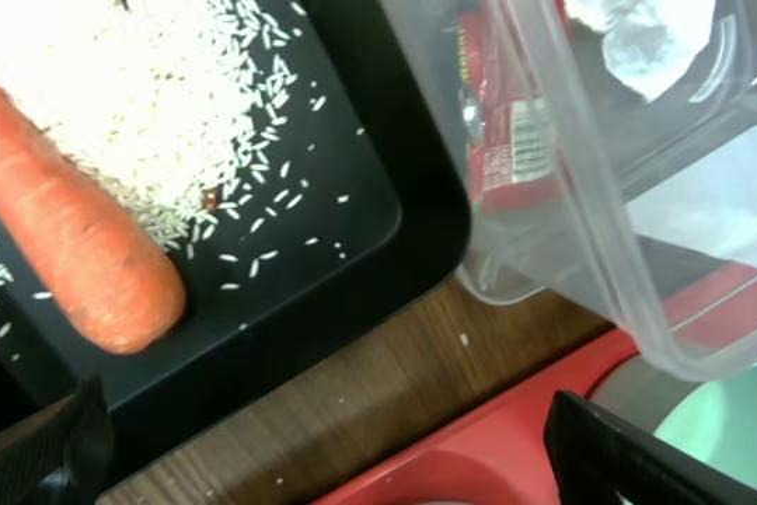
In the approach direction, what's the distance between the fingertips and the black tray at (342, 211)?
105 mm.
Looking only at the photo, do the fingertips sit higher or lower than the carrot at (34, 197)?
Lower.
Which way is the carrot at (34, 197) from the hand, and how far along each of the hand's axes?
88 mm left / 28 mm up / 59 mm forward.
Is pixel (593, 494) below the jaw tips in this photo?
Yes.
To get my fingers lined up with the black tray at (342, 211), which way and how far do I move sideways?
6 mm right.
